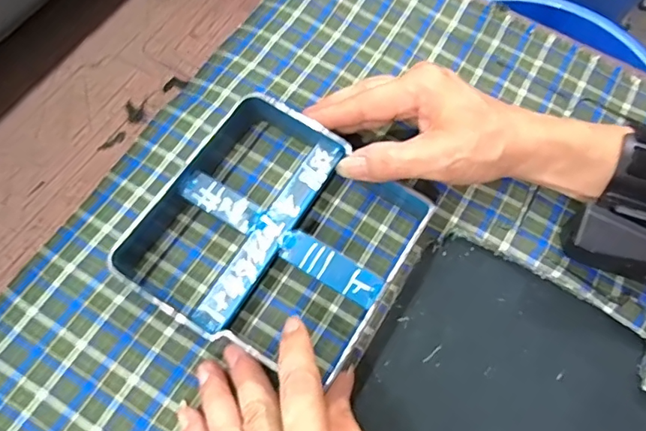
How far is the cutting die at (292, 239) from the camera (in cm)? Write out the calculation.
Edges: (156, 196), (369, 323)
True span ≈ 15.9 cm
Span in pixels = √((369 − 156)² + (323 − 196)²) = 248 px
Focal length ≈ 490 px
Depth = focal length × true span ÷ span in pixels = 490 × 15.9 ÷ 248 = 31.4 cm
